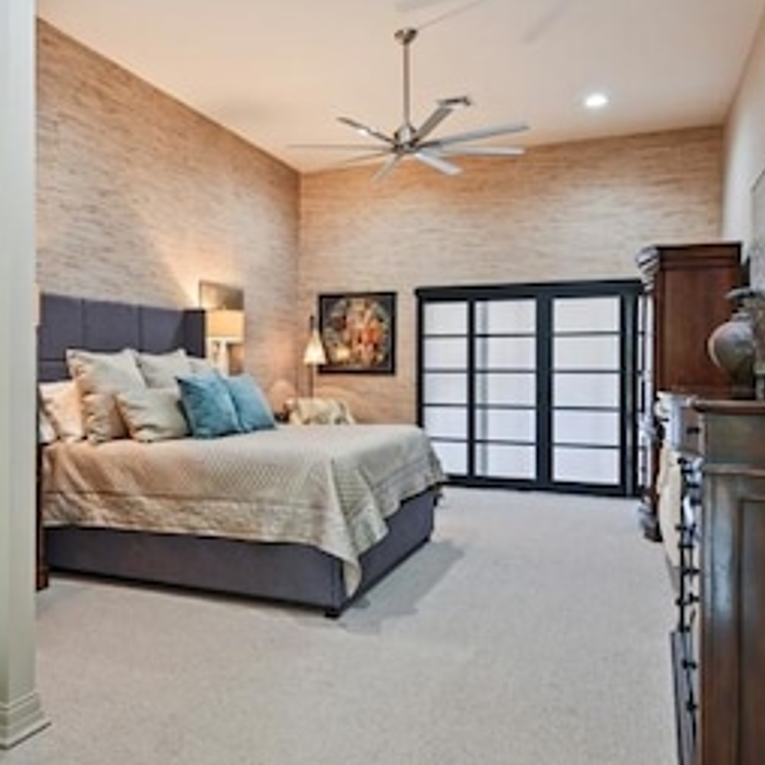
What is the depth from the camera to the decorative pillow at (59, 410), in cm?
465.6
